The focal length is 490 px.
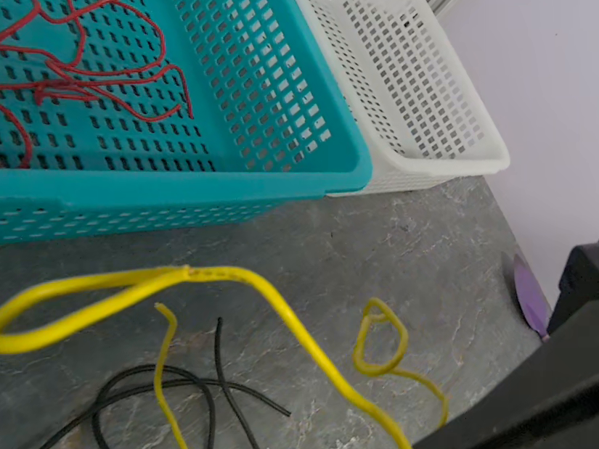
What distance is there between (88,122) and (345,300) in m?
0.216

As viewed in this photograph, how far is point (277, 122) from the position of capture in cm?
40.5

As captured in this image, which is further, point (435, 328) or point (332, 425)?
point (435, 328)

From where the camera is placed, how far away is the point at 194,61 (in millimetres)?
457

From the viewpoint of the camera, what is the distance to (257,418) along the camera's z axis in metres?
0.335

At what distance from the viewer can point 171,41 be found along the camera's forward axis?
46.2cm

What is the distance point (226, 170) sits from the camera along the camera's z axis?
427mm

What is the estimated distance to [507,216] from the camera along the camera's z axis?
749 mm

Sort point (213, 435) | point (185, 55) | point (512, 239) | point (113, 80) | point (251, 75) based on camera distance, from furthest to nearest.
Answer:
1. point (512, 239)
2. point (185, 55)
3. point (251, 75)
4. point (113, 80)
5. point (213, 435)

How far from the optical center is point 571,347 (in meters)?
0.108

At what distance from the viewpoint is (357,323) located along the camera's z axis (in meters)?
0.424

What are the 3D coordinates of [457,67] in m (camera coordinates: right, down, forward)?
(0.194, -0.181, 0.581)

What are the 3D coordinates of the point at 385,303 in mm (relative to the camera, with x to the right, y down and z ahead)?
(82, 69, 453)

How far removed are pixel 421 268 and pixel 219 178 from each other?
0.300 m

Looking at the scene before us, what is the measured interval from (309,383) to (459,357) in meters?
0.190

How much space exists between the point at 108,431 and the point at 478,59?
72.3cm

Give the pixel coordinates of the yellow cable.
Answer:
(299,339)

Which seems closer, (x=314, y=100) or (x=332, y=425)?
(x=332, y=425)
